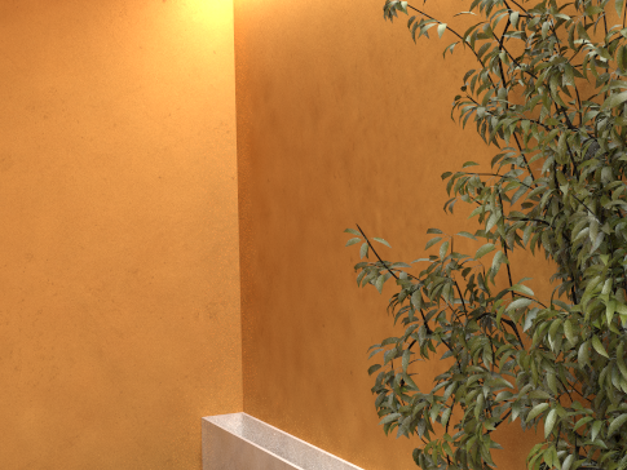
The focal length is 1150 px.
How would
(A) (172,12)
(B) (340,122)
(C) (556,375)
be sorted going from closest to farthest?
(C) (556,375), (B) (340,122), (A) (172,12)

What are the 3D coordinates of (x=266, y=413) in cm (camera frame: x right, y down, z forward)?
(-25, 97, 636)

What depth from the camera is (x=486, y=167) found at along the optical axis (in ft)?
13.8

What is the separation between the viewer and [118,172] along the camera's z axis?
637cm

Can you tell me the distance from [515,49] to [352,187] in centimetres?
144

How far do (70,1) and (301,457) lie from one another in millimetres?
2720

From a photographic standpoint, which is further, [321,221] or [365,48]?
[321,221]

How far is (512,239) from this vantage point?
136 inches

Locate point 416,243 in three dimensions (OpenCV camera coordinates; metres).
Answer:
(0.43, 0.03, 4.72)

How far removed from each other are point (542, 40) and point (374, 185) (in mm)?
1629

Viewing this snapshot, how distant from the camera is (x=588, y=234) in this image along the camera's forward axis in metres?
3.07

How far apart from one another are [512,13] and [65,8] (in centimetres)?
329

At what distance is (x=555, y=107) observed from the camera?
379 cm

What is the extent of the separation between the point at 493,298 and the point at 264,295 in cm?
289

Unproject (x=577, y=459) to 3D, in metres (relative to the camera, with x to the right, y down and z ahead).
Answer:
(0.73, 0.62, 3.17)

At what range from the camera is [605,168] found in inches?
120

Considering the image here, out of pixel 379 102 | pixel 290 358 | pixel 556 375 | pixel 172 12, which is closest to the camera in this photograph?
pixel 556 375

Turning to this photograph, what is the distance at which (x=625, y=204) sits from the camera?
2.84m

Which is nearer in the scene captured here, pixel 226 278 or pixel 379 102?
pixel 379 102

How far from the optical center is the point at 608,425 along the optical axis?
363 centimetres

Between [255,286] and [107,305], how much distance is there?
31.7 inches

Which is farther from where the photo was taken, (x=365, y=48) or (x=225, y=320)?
(x=225, y=320)

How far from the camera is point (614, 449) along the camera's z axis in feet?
11.1
